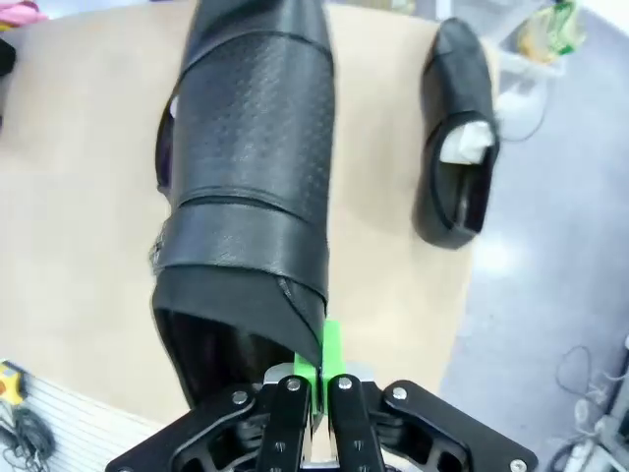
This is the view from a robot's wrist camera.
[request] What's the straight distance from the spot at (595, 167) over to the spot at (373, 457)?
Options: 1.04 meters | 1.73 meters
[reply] 1.73 meters
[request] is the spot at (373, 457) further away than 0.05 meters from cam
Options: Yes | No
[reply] Yes
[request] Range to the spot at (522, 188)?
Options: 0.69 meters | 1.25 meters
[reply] 1.25 meters
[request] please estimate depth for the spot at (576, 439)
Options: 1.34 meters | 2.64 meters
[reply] 1.34 meters
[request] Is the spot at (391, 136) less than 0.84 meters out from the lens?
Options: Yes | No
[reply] Yes
